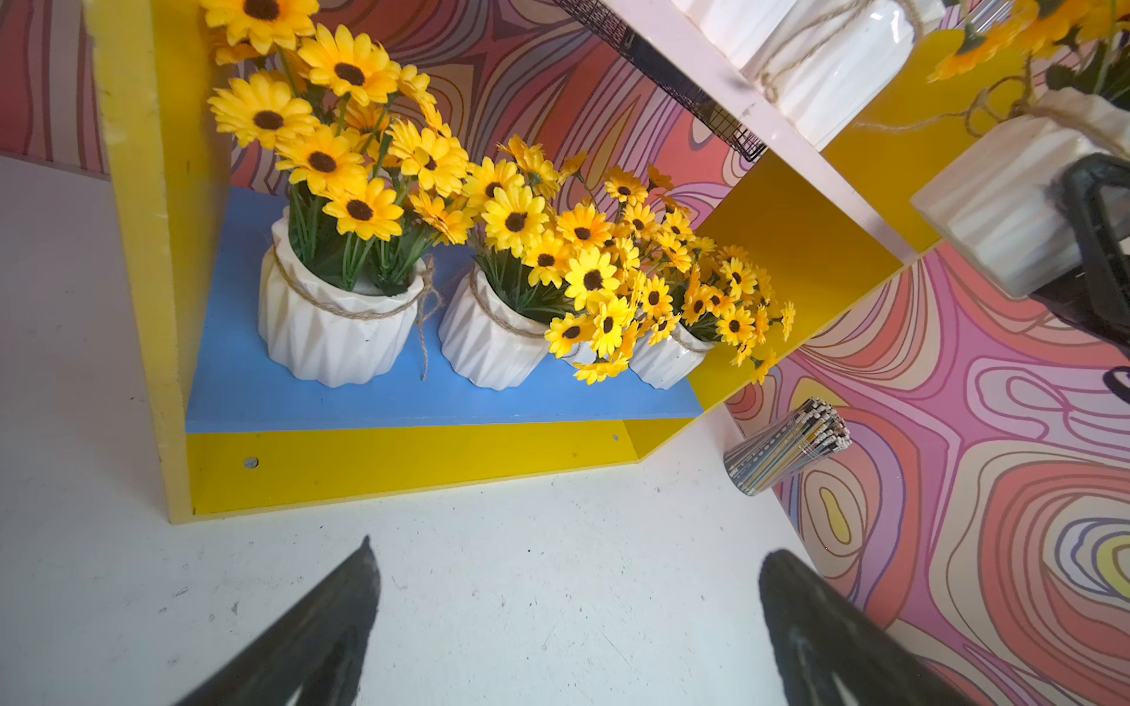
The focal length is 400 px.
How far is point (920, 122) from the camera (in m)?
0.36
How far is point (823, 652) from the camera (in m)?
0.07
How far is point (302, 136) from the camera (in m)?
0.18
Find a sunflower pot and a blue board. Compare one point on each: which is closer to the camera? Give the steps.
Sunflower pot: pixel (492, 344), depth ≈ 29.9 cm
Blue board: pixel (249, 395), depth ≈ 23.5 cm
Depths: 23.5 < 29.9
Answer: blue board
